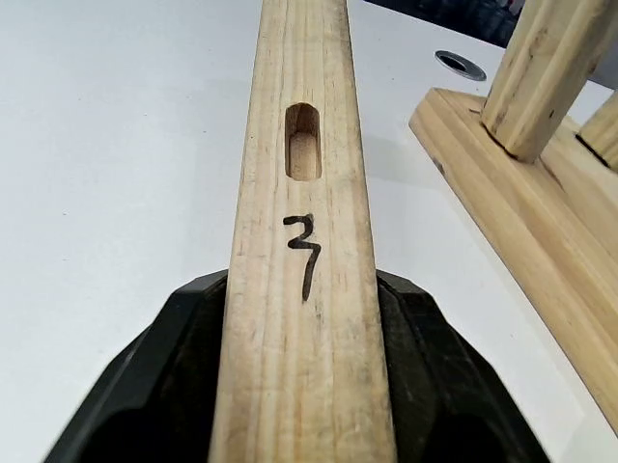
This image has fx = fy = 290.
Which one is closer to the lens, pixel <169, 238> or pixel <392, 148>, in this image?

Pixel <169, 238>.

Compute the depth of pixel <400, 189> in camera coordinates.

163 mm.

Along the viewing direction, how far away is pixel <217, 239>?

118 mm.

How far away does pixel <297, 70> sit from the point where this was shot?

108 mm.

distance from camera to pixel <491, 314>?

130 mm.

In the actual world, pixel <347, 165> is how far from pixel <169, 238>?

74 mm.

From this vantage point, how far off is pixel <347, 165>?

89 mm.

